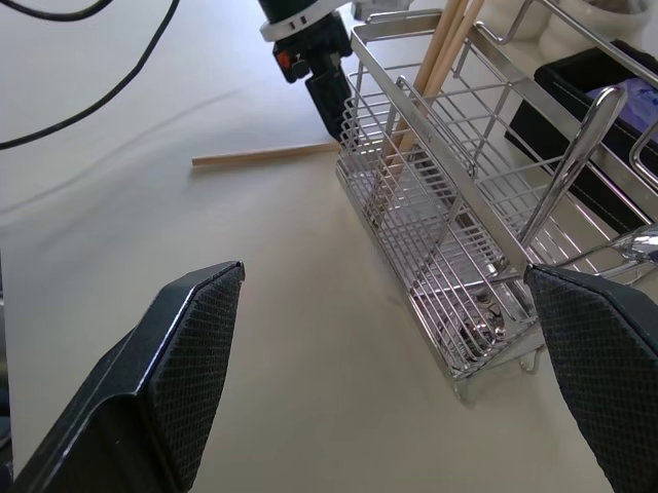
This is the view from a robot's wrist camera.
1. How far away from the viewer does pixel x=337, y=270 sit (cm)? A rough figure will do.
about 32 centimeters
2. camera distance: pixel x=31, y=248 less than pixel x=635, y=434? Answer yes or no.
no
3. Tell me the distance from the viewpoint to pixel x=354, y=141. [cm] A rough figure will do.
about 33 centimeters
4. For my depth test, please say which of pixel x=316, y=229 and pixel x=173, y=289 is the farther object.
pixel x=316, y=229
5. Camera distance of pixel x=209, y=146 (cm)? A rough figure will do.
about 38 centimeters
